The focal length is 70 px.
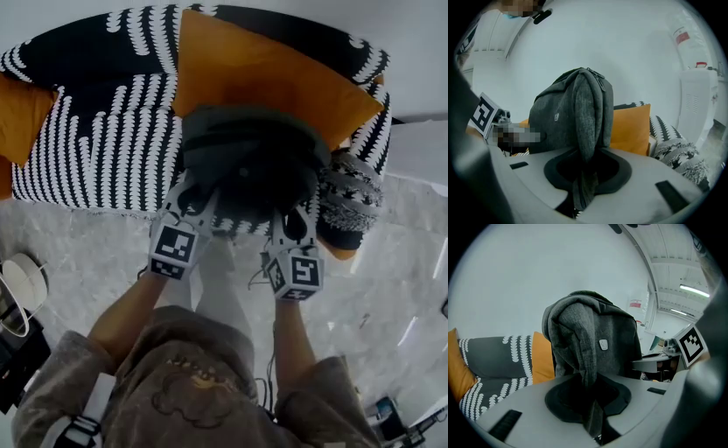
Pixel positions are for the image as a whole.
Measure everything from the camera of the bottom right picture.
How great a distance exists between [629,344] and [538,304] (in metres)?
0.532

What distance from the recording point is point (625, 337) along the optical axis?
15.0 centimetres

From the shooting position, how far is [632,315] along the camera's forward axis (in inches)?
30.84

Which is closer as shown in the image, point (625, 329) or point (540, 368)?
point (625, 329)

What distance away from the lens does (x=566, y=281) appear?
0.386 m

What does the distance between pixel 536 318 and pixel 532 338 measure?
0.480 ft

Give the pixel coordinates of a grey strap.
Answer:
(585, 354)

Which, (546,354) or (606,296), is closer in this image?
(546,354)

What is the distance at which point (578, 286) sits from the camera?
0.443 meters

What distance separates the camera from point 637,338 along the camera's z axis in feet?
0.500

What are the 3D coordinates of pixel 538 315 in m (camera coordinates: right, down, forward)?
(-0.339, -0.144, 0.378)

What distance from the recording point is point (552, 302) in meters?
0.399

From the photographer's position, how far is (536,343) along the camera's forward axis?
1.127 ft

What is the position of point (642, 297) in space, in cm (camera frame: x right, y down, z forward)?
(70.7, -50.6, 63.6)

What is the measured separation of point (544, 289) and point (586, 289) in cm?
32.6

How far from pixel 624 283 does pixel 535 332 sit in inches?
45.51

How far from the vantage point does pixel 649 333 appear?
1.281m

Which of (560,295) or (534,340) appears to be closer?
(534,340)
